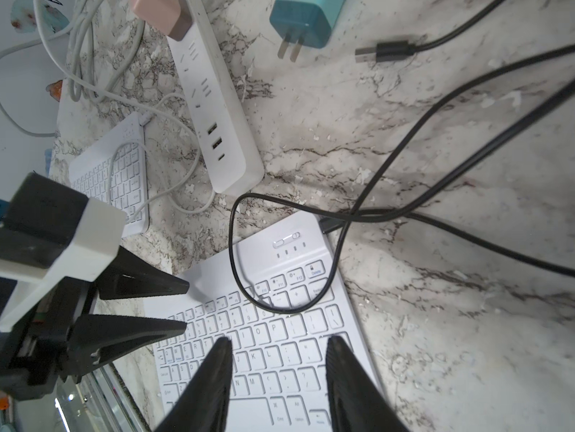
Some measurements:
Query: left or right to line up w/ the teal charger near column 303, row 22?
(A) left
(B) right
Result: B
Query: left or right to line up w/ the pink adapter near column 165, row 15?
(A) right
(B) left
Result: B
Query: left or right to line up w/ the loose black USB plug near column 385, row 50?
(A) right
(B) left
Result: A
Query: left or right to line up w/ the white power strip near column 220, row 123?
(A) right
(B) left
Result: B
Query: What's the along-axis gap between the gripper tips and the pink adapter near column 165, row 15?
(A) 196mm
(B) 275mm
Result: A
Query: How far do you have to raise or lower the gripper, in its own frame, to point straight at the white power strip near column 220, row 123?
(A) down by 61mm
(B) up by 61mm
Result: B
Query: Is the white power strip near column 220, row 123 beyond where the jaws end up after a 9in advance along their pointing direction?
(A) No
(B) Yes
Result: A
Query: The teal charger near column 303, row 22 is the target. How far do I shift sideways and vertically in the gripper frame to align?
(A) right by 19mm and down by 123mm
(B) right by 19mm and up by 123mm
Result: B
